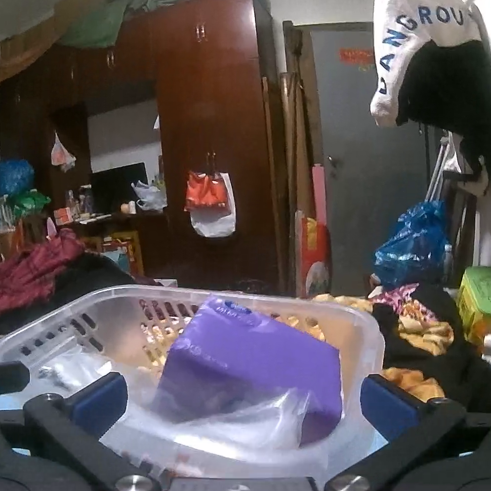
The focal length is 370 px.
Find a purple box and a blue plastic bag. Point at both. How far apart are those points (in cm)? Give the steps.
Purple box: at (233, 355), depth ≈ 23.1 cm
Blue plastic bag: at (415, 252), depth ≈ 136.1 cm
Offset in the image plane ≈ 70.1 cm
Depth offset = 136.1 - 23.1 = 113.0 cm
Total distance = sqrt(offset in the image plane^2 + depth offset^2) = sqrt(70.1^2 + 113.0^2) = 133.0 cm
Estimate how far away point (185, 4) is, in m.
2.00
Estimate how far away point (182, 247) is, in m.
2.60
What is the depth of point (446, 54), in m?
0.90
